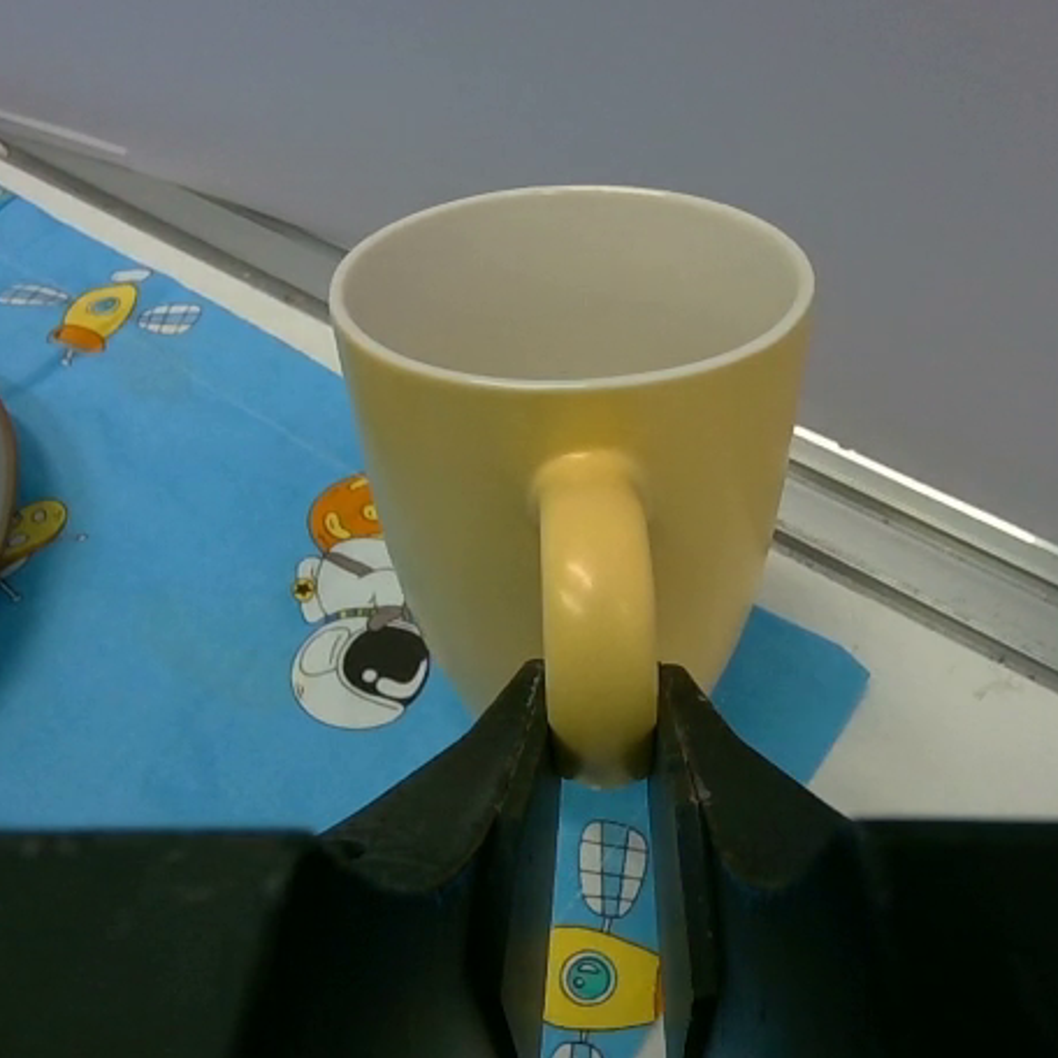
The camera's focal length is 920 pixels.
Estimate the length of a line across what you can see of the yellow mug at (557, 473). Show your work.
Actual size ≈ 7.1 cm
Endpoints: (362, 441), (776, 510)
Size in the image = √((776 - 362)² + (510 - 441)²) = 420 px
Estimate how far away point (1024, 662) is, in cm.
23.9
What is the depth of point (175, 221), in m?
0.365
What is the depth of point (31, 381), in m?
0.303
